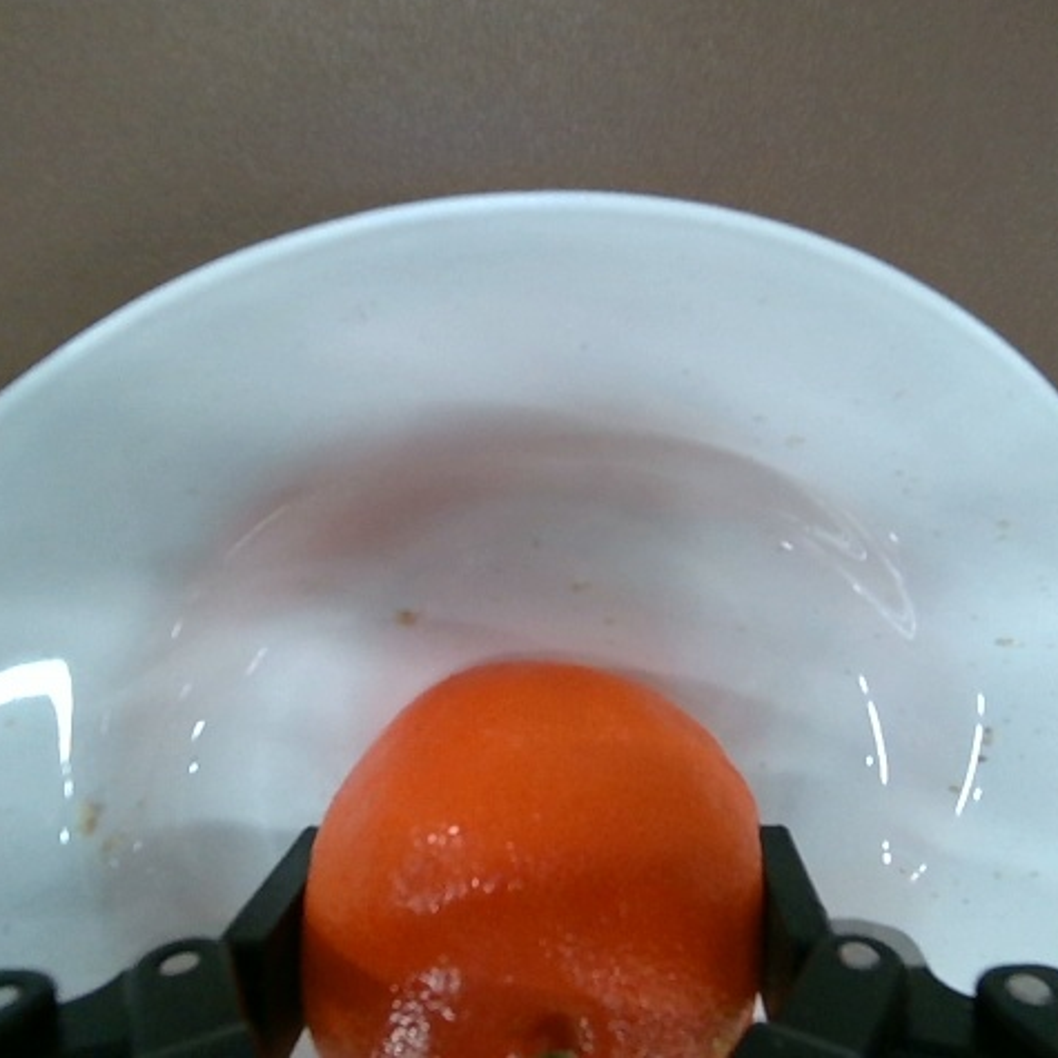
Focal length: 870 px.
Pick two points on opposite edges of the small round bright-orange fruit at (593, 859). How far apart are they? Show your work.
Physical span ≈ 6.7 cm
Endpoints: (312, 859), (760, 859)
Apparent span = 760 - 312 = 448 px
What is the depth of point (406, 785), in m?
0.124
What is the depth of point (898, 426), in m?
0.134
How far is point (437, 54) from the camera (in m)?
0.127
